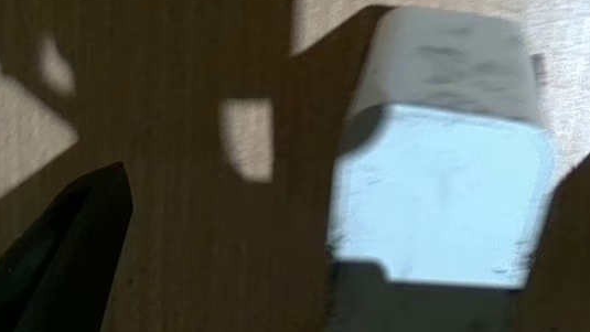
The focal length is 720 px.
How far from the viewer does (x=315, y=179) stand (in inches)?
6.53

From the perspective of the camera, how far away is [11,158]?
17.7 cm

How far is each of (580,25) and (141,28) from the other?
97 mm

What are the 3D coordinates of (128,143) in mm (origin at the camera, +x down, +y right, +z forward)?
(-5, -38, 171)

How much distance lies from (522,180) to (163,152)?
3.77 inches

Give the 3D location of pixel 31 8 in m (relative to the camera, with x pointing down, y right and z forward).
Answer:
(-0.035, -0.059, 0.169)

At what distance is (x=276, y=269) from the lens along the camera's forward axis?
17.2 cm

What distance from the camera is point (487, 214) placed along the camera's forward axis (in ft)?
0.325

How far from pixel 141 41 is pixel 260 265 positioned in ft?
0.191

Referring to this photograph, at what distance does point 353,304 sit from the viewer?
0.349ft

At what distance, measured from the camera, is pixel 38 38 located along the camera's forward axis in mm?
170

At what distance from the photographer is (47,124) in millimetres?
174

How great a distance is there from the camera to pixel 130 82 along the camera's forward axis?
16.8 centimetres

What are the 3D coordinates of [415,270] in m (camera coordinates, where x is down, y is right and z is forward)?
(0.015, 0.018, 0.103)

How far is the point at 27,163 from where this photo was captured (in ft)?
0.579

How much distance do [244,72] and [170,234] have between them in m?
0.043

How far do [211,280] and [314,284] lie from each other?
0.025 metres
